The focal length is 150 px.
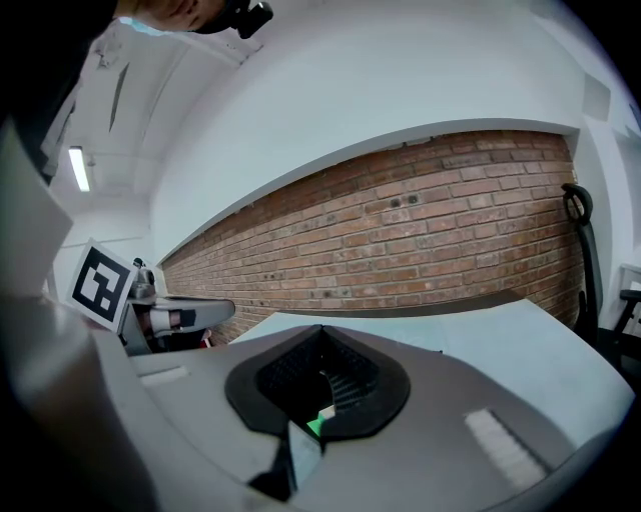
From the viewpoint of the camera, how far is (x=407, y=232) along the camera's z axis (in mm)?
551

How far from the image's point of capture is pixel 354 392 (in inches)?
2.70

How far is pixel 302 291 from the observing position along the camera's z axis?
79.8 cm

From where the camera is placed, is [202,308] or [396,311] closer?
[202,308]

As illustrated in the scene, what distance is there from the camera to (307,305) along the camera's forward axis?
79.7 centimetres

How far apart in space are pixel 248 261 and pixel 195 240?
3.083 feet

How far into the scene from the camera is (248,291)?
1.01m

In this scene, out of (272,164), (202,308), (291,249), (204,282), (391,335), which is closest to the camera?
(202,308)

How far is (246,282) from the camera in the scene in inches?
39.41

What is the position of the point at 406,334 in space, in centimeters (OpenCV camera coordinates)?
(27.0, 26.3, 41.9)

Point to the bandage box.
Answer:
(318, 422)

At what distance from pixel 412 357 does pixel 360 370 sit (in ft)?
0.09

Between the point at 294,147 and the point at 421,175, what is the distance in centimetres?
52.5

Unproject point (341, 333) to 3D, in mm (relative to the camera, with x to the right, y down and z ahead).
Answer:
(12, 53, 93)

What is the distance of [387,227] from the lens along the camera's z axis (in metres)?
0.58

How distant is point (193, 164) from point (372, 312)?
68.77 inches

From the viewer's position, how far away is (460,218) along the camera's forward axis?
0.45 metres

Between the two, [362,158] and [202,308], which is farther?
[362,158]
